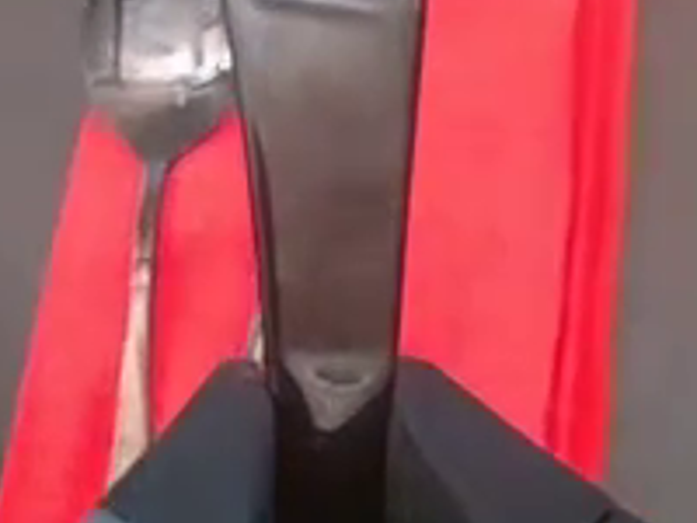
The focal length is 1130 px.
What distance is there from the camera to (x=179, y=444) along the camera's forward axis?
3.25 inches

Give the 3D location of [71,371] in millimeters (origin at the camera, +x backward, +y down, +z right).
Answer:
(-235, 23, -59)

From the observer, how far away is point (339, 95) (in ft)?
0.289

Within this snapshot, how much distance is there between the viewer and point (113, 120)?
250 mm

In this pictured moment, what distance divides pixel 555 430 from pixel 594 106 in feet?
0.212

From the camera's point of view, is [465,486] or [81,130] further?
[81,130]

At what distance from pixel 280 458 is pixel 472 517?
0.81 inches

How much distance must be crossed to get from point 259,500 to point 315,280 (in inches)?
0.80

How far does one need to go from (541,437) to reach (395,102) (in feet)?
0.432

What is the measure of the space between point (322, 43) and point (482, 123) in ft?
0.477

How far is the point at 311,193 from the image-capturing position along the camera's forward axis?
89mm

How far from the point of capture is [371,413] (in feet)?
0.297

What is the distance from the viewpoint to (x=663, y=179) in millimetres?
227

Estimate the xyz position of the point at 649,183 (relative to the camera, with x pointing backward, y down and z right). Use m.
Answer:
(-0.228, -0.015, 0.058)

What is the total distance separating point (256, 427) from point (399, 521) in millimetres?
14

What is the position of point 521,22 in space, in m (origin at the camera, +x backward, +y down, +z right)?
(-0.233, -0.049, 0.034)

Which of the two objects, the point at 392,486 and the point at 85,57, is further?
the point at 85,57

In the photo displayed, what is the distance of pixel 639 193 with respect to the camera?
0.228m

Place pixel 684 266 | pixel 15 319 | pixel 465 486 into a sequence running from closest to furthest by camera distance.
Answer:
pixel 465 486 → pixel 684 266 → pixel 15 319

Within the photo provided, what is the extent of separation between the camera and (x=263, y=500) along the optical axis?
0.077 meters

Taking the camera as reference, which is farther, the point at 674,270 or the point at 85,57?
the point at 85,57

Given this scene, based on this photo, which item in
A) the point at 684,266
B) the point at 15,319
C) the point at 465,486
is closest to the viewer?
the point at 465,486

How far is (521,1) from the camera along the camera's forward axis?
235 millimetres
